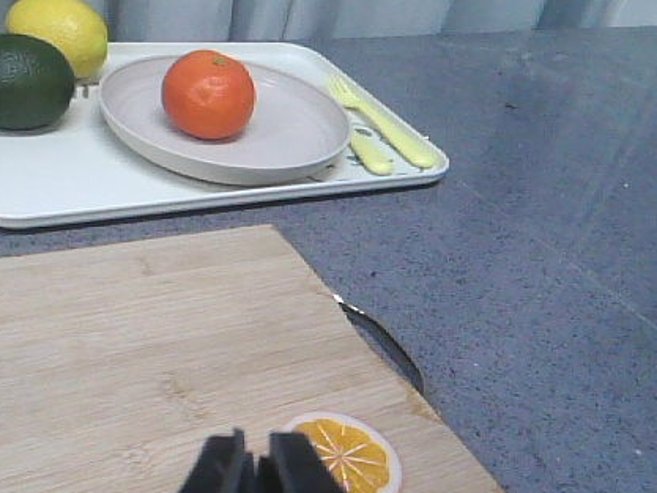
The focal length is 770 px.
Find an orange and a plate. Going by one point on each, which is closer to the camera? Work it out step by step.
Orange: at (210, 95), depth ≈ 56.4 cm
Plate: at (296, 134), depth ≈ 64.4 cm
Depths: 56.4 < 64.4
Closer to the camera: orange
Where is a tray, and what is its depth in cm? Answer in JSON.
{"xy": [70, 174], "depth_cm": 53.1}
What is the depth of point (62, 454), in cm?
32.7
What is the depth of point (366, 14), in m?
0.902
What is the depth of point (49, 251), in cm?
46.5
